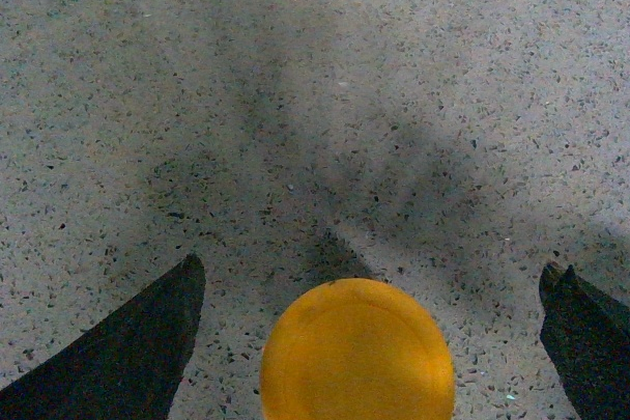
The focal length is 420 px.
**Question:** Estimate how far from the lens the yellow button at pixel (358, 356) is. Measure in inches. Digits only.
**Answer:** 3.2

